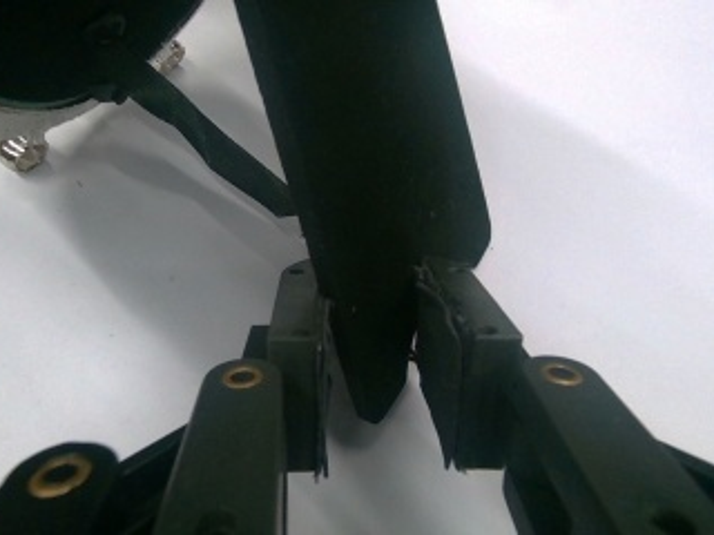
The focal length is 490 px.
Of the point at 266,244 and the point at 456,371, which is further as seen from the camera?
the point at 266,244

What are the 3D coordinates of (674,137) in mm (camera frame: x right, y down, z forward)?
(116, -48, 183)

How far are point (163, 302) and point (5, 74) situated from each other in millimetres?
58

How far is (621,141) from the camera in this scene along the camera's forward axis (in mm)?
177

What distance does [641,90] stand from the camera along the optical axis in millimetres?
194

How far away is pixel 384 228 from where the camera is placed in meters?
0.091

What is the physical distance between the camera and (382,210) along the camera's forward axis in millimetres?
90

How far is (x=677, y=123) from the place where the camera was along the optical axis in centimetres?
18.8

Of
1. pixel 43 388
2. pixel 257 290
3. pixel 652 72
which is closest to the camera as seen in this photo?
pixel 43 388

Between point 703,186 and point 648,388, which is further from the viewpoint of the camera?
point 703,186

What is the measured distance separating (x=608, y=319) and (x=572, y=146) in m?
0.066

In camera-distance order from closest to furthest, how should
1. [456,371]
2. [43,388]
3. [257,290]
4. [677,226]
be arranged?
[456,371], [43,388], [257,290], [677,226]

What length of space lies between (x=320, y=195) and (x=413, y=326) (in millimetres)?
33

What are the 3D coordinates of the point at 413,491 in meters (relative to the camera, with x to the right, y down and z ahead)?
(0.012, 0.049, 0.106)

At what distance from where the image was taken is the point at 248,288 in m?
0.124

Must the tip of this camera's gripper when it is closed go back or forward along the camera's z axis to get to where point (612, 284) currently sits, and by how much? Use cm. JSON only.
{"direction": "forward", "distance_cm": 3.1}

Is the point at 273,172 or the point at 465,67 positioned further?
the point at 465,67

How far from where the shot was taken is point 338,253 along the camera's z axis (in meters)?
0.083

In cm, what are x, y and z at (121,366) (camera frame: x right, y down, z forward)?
(-5.4, 2.3, 10.8)

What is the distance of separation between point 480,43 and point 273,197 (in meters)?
0.113

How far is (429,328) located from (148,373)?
0.215 ft

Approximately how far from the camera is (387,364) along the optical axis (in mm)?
91

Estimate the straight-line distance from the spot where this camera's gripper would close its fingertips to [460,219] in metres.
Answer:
0.027

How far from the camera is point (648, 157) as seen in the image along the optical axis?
0.175 metres

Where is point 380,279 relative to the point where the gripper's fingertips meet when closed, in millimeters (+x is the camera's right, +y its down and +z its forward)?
(1, -4, -23)

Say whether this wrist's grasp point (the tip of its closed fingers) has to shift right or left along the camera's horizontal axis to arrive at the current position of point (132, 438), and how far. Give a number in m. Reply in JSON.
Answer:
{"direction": "left", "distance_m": 0.051}

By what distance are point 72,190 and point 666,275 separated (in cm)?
17.3
